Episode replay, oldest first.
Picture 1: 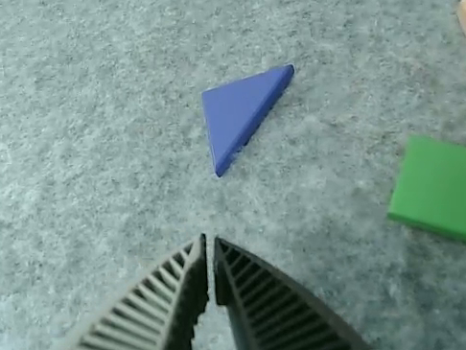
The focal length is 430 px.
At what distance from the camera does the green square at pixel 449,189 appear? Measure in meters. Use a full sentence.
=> Relative to the camera, the green square at pixel 449,189 sits at a depth of 0.16 m.
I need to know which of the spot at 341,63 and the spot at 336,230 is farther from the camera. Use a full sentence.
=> Checking the spot at 341,63 against the spot at 336,230, the farther from the camera turns out to be the spot at 341,63.
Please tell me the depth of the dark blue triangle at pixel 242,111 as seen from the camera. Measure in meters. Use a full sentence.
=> The dark blue triangle at pixel 242,111 is at a depth of 0.20 m.
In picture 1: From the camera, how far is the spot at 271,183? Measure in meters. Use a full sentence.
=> The spot at 271,183 sits 0.19 m from the camera.
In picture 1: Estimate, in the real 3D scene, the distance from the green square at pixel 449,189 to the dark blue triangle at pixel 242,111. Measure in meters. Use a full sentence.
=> The distance of the green square at pixel 449,189 from the dark blue triangle at pixel 242,111 is about 0.09 m.
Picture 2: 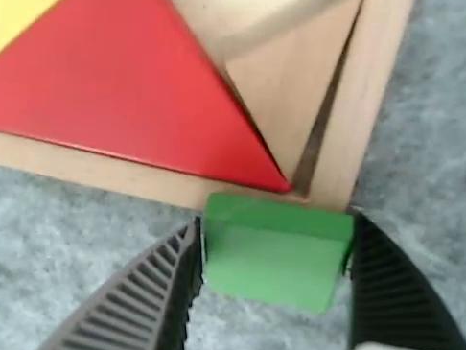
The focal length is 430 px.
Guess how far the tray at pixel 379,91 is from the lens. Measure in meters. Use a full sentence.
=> Looking through the camera, the tray at pixel 379,91 is about 0.10 m away.
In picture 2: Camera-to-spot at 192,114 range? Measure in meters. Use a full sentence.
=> Looking through the camera, the spot at 192,114 is about 0.11 m away.
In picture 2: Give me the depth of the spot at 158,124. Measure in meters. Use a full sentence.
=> Relative to the camera, the spot at 158,124 sits at a depth of 0.11 m.
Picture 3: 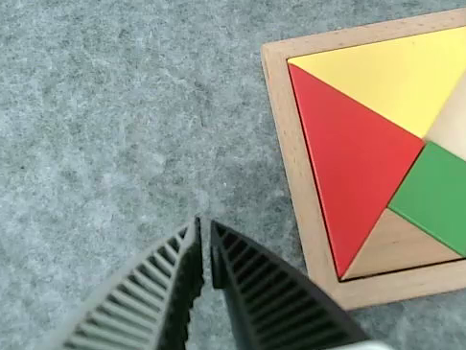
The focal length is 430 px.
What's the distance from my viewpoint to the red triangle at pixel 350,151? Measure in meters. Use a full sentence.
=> From where the picture was taken, the red triangle at pixel 350,151 is about 0.17 m away.
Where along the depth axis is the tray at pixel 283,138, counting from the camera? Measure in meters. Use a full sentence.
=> The camera's distance to the tray at pixel 283,138 comes out to 0.17 m.
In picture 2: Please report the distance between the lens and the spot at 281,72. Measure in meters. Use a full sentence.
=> The spot at 281,72 sits 0.10 m from the camera.
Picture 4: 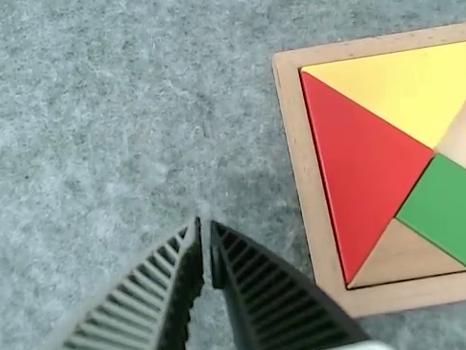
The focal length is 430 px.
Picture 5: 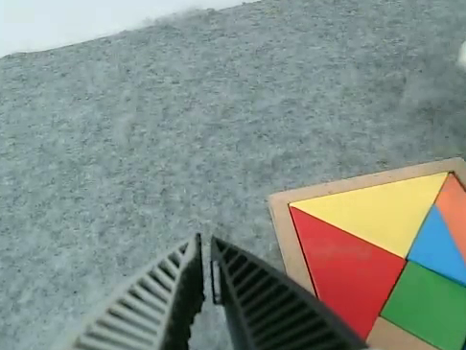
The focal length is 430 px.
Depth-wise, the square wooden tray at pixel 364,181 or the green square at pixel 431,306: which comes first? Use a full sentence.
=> Of the square wooden tray at pixel 364,181 and the green square at pixel 431,306, the shallower in depth is the green square.
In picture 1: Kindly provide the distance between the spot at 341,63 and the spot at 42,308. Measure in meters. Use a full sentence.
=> Going straight from the spot at 341,63 to the spot at 42,308 covers 0.18 m.
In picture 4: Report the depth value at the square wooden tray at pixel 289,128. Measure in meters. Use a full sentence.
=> The camera sees the square wooden tray at pixel 289,128 at a depth of 0.18 m.
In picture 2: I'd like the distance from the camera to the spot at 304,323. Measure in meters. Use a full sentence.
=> The range from the camera to the spot at 304,323 is 0.13 m.
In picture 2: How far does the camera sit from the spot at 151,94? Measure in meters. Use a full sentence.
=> The distance between the lens and the spot at 151,94 is 0.11 m.
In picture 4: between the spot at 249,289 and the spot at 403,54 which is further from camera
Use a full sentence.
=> Checking the spot at 249,289 against the spot at 403,54, the farther from the camera turns out to be the spot at 403,54.
